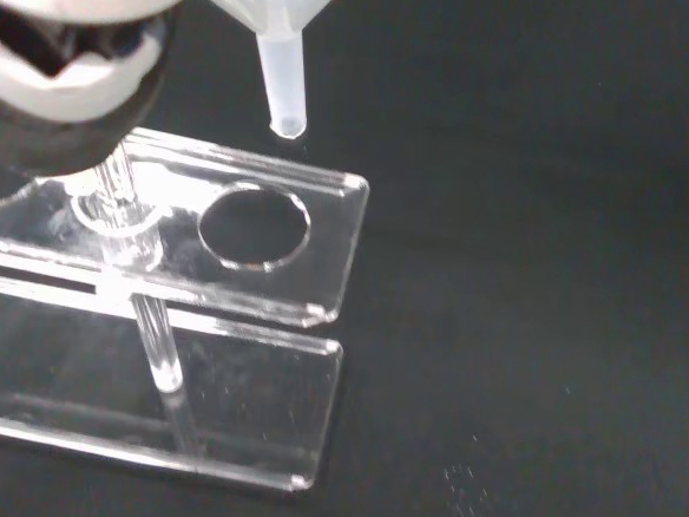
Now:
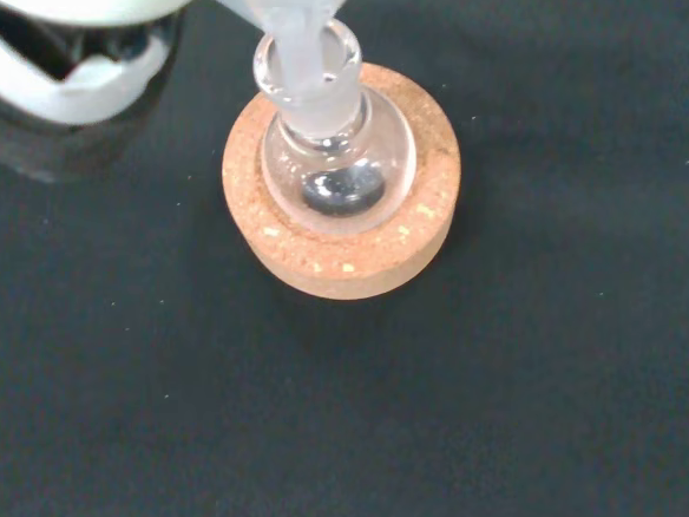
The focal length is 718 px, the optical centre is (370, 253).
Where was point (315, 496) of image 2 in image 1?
out of view
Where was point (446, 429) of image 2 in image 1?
out of view
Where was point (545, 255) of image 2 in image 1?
out of view
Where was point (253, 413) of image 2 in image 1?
out of view
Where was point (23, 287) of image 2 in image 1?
out of view
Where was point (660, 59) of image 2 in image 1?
out of view
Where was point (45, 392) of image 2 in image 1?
out of view
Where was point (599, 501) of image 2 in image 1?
out of view
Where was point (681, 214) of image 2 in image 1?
out of view
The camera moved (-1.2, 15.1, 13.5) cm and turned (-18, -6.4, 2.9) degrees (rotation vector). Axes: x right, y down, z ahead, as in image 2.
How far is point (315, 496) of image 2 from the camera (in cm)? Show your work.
Match in image 1: out of view, so can't triangulate
Depth ≈ 23.3 cm
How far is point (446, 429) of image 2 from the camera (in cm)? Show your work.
Match in image 1: out of view, so can't triangulate
Depth ≈ 23.9 cm
